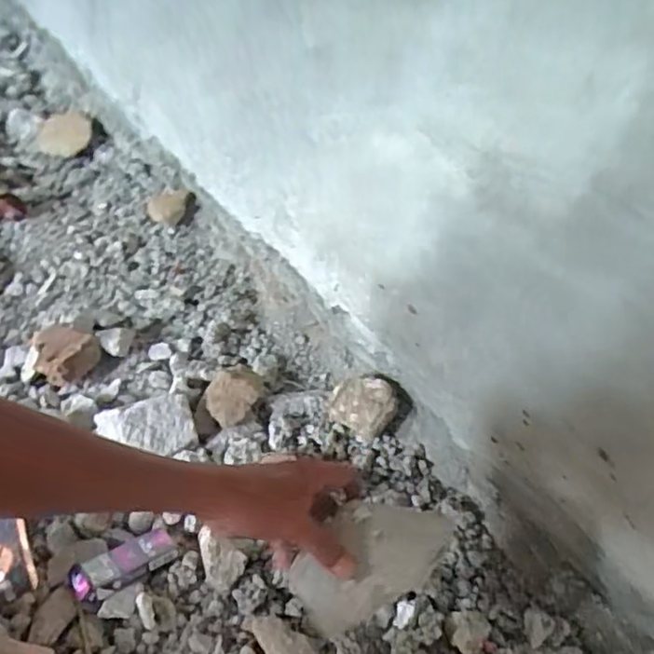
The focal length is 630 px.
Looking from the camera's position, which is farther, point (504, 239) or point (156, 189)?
point (156, 189)

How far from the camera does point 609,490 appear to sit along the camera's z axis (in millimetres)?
516

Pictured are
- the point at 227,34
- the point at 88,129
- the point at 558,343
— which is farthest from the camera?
the point at 88,129

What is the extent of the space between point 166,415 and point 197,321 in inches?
8.50

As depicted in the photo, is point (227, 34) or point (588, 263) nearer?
point (588, 263)

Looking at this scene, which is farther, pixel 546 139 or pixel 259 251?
pixel 259 251

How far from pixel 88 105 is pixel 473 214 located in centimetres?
116.6

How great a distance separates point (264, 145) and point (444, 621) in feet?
1.998

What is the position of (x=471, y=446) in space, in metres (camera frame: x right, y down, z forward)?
(0.156, 0.129, 0.674)

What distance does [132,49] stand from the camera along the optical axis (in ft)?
3.516

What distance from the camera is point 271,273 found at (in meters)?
1.007

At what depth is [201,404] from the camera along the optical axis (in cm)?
81.7

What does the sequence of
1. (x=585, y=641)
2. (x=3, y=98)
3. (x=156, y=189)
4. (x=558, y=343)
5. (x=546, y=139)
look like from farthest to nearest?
(x=3, y=98) > (x=156, y=189) > (x=585, y=641) > (x=558, y=343) > (x=546, y=139)

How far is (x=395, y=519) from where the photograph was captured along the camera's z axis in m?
0.519

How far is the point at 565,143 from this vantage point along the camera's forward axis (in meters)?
0.434

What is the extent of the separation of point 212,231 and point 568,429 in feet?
2.372

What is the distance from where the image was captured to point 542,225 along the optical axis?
1.572 ft

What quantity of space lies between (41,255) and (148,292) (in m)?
0.232

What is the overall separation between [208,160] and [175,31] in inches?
7.40

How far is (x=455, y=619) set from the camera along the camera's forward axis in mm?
622

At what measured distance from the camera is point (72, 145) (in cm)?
136.2

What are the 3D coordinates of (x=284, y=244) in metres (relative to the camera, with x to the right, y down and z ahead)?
(-0.060, -0.116, 0.881)

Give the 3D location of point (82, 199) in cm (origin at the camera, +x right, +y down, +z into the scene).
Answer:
(-46.3, -24.1, 118.5)
